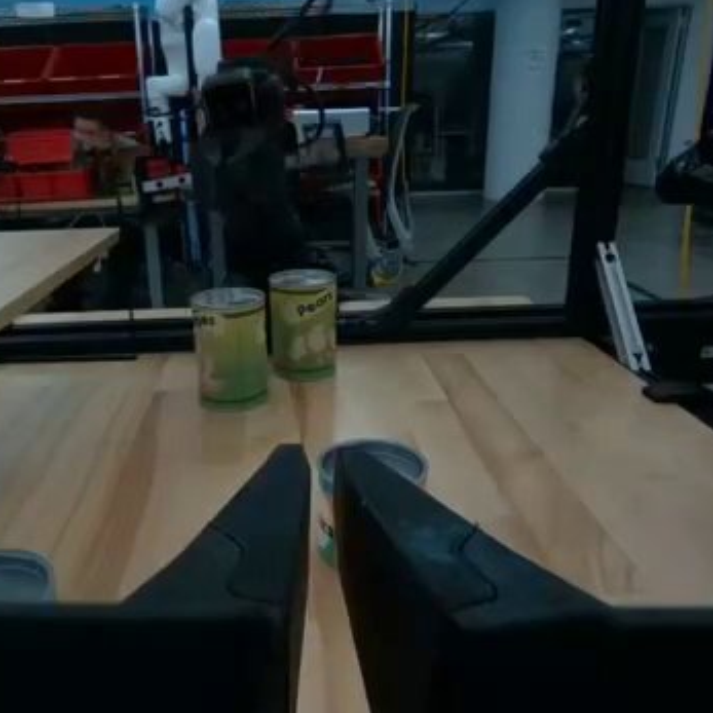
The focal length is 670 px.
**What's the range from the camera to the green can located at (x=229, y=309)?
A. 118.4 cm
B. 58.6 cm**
B

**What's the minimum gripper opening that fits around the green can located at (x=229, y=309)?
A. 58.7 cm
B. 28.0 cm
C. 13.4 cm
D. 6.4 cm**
D

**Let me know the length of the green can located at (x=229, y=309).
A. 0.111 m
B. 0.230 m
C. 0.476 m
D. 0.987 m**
A

